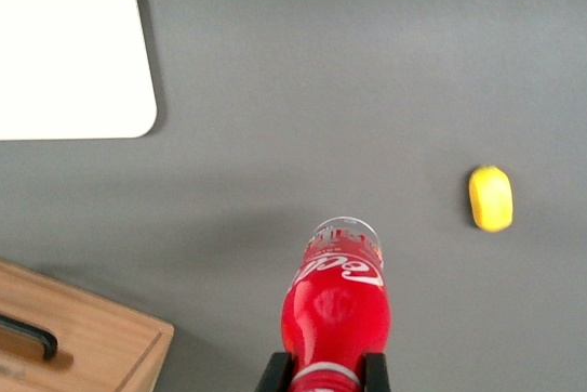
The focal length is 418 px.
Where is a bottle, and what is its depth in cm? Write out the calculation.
Position in the image: (334, 314)
Edge pixels: (285, 347), (384, 349)
Size in the image = √((384 − 285)² + (349 − 347)²) = 99 px
Real size ≈ 3.9 cm
Distance from the camera = focal length × real size / size in the image = 418 × 3.9 / 99 = 16.5 cm
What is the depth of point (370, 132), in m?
0.501
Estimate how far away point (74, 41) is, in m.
0.458
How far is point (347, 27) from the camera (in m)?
0.458
